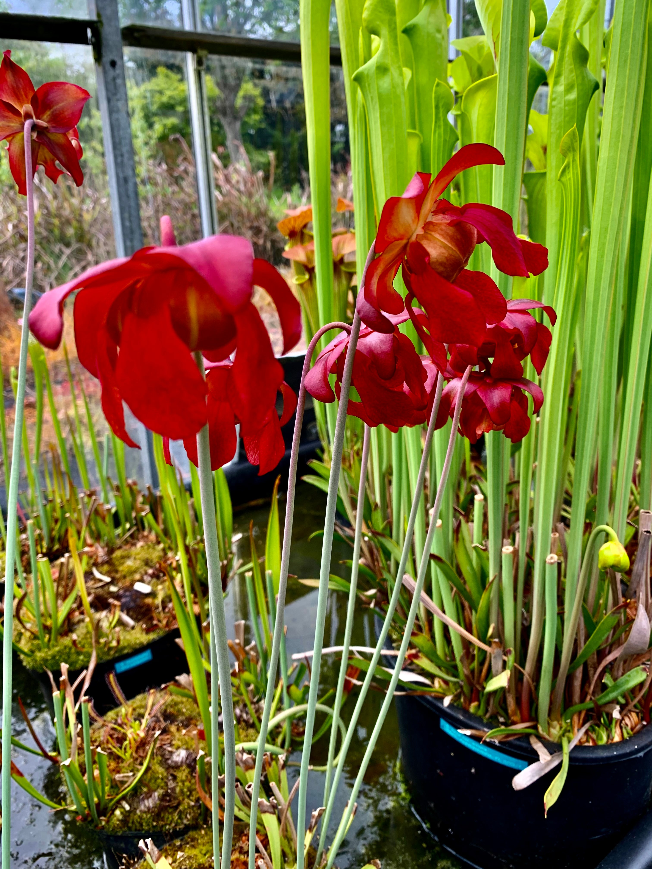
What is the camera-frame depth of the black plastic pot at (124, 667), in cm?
88.8
